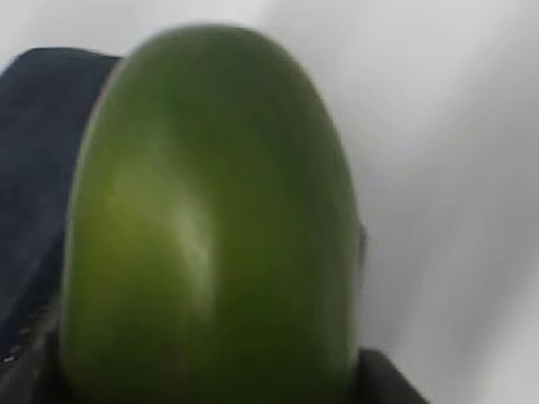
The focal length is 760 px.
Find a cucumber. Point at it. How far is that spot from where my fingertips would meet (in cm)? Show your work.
Where the fingertips would meet: at (204, 400), depth ≈ 12.1 cm
Cucumber: at (209, 301), depth ≈ 9.1 cm
Forward = object depth − fingertip depth = 9.1 − 12.1 = -3.0 cm
Right of the fingertips ≈ 0.1 cm
Down from the fingertips ≈ -1.8 cm
Distance = √(forward² + right² + down²) = √((-3.0)² + 0.1² + (-1.8)²) = 3.5 cm
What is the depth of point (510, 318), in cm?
36.1
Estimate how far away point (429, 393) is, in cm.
36.7
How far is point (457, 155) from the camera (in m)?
0.38
